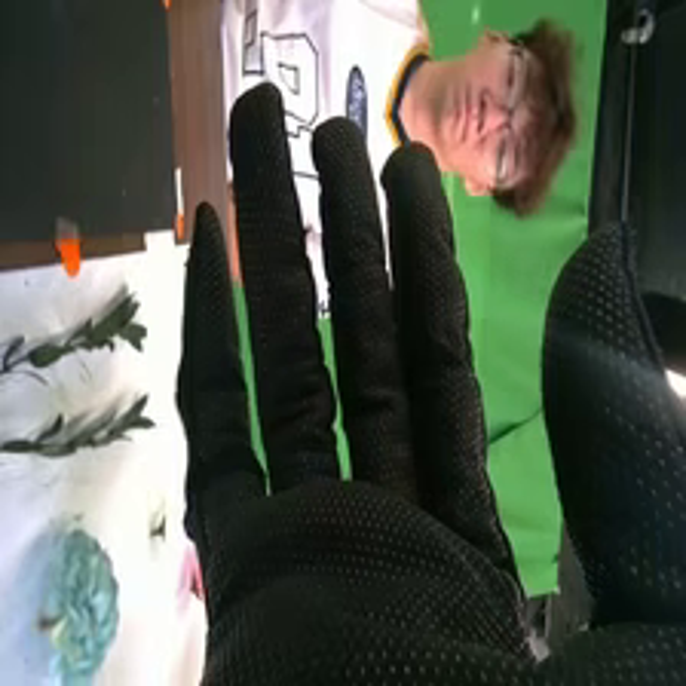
**Question:** What's the distance to the blue-green flower at <81, 604> from the camera position?
A) 4.3 inches
B) 6.7 inches
**Answer:** B) 6.7 inches

**Question:** How far from the camera would you say the white sheet at <32, 506> is?
A) 3.2 inches
B) 6.8 inches
C) 14.6 inches
D) 1.5 inches
**Answer:** B) 6.8 inches

**Question:** What distance separates the surface at <127, 659> from the camera?
A) 5.2 inches
B) 29.6 inches
C) 16.6 inches
D) 9.3 inches
**Answer:** D) 9.3 inches

**Question:** Say the depth of the surface at <22, 607>.
A) 3.3 inches
B) 6.6 inches
C) 0.8 inches
D) 1.6 inches
**Answer:** B) 6.6 inches

**Question:** Along the camera's depth axis, how much farther is the surface at <571, 188> than the surface at <7, 473>?
A) 195.2 inches
B) 93.1 inches
C) 44.5 inches
D) 21.2 inches
**Answer:** C) 44.5 inches

**Question:** Which one is more in the foreground, the surface at <522, 537> or the surface at <120, 365>?
A) the surface at <522, 537>
B) the surface at <120, 365>
**Answer:** B) the surface at <120, 365>

